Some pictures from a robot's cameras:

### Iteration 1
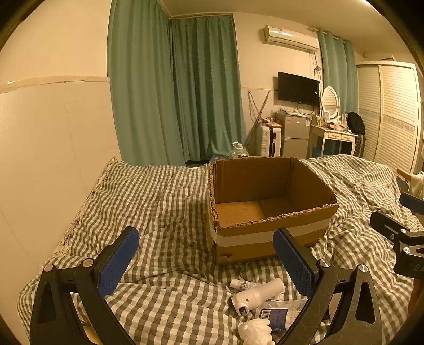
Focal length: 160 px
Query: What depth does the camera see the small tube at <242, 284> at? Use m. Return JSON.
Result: {"result_m": 0.272}
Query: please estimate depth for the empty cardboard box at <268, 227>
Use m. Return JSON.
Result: {"result_m": 0.251}
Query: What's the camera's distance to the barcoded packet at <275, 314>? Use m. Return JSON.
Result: {"result_m": 0.180}
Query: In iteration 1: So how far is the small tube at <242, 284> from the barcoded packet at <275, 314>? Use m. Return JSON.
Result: {"result_m": 0.100}
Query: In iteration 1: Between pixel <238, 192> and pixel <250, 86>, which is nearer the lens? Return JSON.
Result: {"result": "pixel <238, 192>"}

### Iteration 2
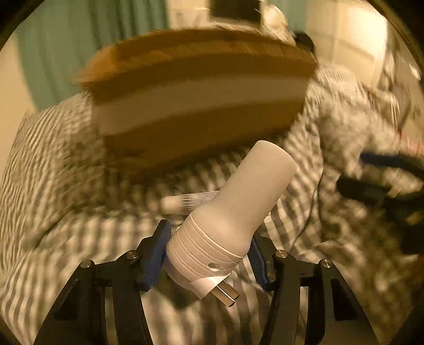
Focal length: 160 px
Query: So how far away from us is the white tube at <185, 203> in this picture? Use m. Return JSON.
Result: {"result_m": 0.172}
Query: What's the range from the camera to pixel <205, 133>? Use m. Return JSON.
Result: {"result_m": 0.166}
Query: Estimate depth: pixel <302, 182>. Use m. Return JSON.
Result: {"result_m": 0.182}
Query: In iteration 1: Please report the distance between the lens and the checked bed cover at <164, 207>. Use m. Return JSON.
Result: {"result_m": 0.501}
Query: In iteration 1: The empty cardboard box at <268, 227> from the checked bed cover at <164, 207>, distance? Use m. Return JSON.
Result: {"result_m": 0.342}
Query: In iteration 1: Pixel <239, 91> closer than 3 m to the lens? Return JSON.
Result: {"result": true}
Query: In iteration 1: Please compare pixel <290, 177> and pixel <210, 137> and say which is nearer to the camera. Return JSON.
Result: {"result": "pixel <290, 177>"}
